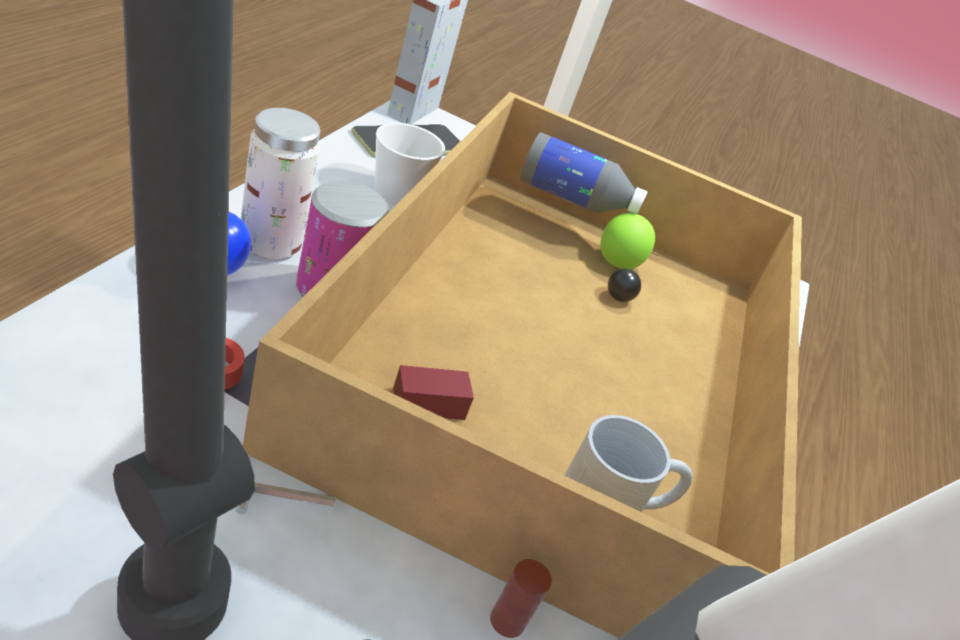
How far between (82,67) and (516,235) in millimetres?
1806

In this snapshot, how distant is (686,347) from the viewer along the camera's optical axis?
926 millimetres

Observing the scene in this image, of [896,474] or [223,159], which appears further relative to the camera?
[896,474]

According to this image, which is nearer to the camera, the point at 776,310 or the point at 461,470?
the point at 461,470

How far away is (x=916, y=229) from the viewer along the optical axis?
3.110 metres

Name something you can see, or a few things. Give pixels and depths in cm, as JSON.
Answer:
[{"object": "cylinder", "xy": [520, 598], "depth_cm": 55.7}, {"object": "cup", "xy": [401, 167], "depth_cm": 94.5}]

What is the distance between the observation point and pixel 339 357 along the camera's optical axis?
75.2 centimetres

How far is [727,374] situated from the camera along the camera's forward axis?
908 mm

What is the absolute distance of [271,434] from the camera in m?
0.619

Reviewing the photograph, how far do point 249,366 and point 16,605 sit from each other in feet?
0.868

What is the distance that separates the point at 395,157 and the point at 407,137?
0.075 m

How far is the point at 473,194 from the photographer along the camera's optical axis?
105.5cm

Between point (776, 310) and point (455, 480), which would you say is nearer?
point (455, 480)

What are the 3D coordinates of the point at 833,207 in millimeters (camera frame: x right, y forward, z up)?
(1329, 3041, 423)

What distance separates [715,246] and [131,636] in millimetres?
814

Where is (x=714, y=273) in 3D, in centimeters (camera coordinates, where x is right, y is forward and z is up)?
(31.1, 107.4, 6.2)

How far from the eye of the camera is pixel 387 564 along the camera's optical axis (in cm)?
60.4

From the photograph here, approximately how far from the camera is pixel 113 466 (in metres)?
0.601
